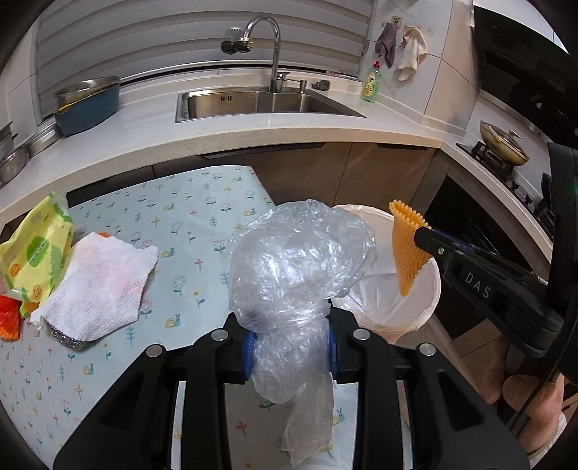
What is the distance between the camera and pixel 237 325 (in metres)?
0.09

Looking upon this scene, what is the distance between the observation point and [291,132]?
0.45 m

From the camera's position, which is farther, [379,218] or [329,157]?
[329,157]

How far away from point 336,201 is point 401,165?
11.96 inches

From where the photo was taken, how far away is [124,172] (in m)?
0.34

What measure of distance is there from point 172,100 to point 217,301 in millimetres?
714

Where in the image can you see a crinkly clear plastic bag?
(299,260)

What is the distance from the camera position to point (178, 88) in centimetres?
67.5

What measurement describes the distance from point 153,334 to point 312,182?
1.777ft

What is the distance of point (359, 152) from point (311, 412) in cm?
64.6

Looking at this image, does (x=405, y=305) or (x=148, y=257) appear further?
(x=405, y=305)

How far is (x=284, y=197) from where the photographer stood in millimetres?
615

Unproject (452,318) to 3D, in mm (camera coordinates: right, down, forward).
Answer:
(828, 427, 848)

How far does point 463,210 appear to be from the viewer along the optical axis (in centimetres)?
72.1

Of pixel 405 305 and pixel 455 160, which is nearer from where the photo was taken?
pixel 405 305

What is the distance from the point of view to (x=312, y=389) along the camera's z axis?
0.269 feet

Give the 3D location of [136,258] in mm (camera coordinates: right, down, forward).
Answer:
(-189, 30, 227)

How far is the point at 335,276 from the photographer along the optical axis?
0.10 meters
